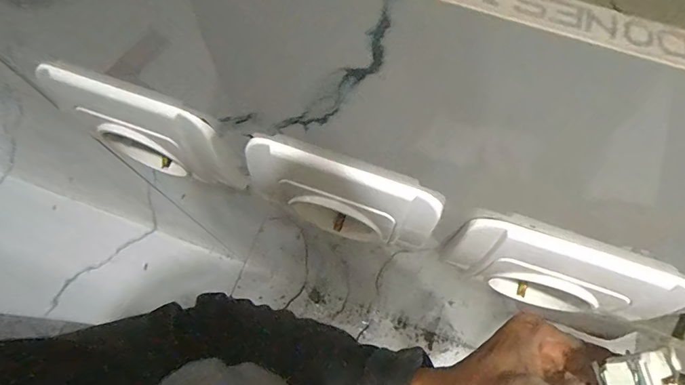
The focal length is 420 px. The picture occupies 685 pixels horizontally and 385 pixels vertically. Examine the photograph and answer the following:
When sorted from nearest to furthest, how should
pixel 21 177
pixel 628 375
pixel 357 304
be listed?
1. pixel 628 375
2. pixel 357 304
3. pixel 21 177

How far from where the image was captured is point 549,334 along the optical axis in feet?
0.836

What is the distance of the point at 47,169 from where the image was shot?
75.0cm

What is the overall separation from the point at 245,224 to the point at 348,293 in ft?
0.646

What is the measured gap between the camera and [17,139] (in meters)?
0.700

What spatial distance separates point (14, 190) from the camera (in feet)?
2.325

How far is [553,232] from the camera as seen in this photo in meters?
0.144

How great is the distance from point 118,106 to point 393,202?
0.115 metres

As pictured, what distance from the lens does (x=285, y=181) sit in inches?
6.64

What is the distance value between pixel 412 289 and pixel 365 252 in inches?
3.59

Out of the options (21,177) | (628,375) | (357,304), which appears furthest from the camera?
(21,177)

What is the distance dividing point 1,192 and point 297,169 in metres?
0.780

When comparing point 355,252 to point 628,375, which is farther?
point 355,252

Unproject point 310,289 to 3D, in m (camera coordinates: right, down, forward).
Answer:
(-0.049, 0.149, 0.651)

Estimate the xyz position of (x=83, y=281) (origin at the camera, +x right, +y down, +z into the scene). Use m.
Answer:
(-0.404, 0.139, 0.658)

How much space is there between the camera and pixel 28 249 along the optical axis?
0.720 m

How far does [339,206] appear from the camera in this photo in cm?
16.8

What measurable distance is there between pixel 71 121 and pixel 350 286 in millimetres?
517

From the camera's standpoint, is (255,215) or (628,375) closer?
(628,375)

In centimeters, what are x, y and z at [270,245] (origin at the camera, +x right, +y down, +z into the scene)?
(-11.4, 8.4, 66.8)

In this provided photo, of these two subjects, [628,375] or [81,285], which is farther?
[81,285]

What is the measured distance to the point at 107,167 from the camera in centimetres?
76.4

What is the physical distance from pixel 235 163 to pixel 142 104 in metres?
0.049
